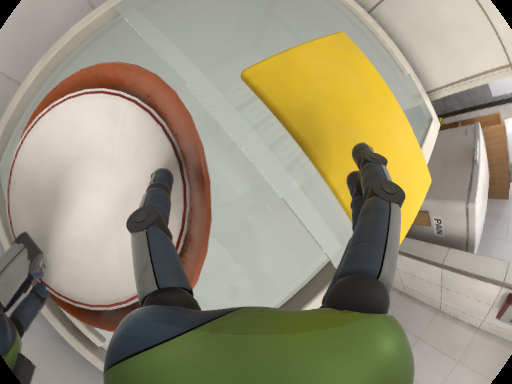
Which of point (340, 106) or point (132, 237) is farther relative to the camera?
point (340, 106)

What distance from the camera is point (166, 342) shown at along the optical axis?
0.026 meters

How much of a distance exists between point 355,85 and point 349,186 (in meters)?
0.152

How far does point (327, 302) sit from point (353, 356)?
0.067 feet

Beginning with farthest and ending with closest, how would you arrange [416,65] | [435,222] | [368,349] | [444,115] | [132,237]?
[444,115]
[435,222]
[416,65]
[132,237]
[368,349]

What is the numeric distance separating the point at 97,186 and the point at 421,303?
1789 millimetres

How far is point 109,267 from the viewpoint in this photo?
0.124 m

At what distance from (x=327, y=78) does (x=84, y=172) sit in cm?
27.7

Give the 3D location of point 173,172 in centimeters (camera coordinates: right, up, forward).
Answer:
(-7.5, 1.8, 15.4)

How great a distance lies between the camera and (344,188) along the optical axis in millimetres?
172

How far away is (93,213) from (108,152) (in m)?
0.062

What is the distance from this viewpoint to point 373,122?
7.21 inches

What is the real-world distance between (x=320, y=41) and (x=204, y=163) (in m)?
0.214

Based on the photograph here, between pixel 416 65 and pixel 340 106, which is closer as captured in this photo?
pixel 340 106

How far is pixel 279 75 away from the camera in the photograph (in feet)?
0.512

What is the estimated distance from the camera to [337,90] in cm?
17.1

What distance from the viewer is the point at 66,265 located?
0.317 ft

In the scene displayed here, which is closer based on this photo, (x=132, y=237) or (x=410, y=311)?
(x=132, y=237)

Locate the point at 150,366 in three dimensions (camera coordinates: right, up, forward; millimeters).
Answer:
(-20, -34, 19)

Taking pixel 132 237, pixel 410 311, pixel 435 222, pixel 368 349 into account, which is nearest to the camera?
pixel 368 349

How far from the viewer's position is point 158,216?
81mm

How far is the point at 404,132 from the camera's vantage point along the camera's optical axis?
7.85 inches

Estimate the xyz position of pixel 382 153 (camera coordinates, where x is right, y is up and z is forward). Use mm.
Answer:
(157, 48, 186)
